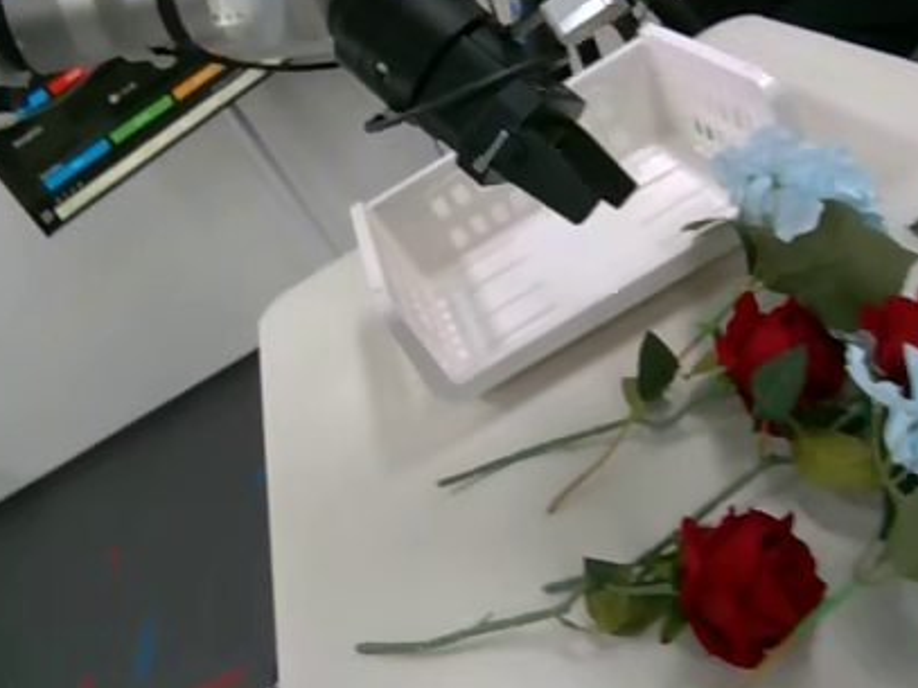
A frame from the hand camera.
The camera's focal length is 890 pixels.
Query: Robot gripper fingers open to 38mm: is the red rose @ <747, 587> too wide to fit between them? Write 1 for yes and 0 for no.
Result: 1
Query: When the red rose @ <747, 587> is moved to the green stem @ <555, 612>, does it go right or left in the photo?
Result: left
